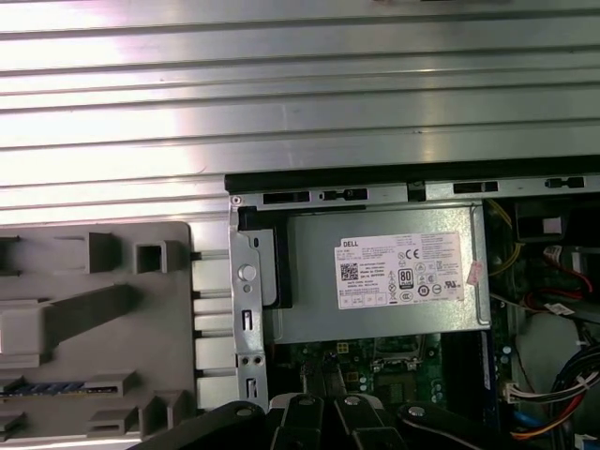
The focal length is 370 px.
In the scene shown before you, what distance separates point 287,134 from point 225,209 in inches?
3.98

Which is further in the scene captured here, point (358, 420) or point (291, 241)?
point (291, 241)

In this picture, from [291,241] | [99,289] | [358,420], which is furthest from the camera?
[99,289]

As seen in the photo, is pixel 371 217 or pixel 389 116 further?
pixel 389 116

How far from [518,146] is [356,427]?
0.394 m

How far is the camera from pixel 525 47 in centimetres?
39.5

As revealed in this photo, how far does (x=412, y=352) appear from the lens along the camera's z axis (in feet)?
1.172

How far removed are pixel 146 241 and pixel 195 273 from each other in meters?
0.059

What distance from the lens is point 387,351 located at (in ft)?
1.181

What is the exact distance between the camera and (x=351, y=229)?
0.735ft

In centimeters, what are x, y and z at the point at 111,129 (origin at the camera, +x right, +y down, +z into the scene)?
(-19.7, -10.4, 38.3)

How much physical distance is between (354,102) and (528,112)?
0.187m

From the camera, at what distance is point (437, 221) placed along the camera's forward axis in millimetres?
225

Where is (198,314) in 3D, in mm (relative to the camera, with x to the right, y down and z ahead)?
(-104, 87, 377)

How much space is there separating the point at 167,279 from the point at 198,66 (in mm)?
225

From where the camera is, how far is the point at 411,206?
0.224 meters

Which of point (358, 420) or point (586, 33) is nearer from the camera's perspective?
point (358, 420)

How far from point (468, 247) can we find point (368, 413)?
15.3cm

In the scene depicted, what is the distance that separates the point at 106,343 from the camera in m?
0.369

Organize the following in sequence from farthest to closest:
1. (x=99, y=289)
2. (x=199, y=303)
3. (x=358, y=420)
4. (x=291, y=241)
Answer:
1. (x=199, y=303)
2. (x=99, y=289)
3. (x=291, y=241)
4. (x=358, y=420)

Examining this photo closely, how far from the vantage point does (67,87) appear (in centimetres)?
38.3

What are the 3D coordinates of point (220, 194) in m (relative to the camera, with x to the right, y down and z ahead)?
(-0.082, -0.036, 0.383)

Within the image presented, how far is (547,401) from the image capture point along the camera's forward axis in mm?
319
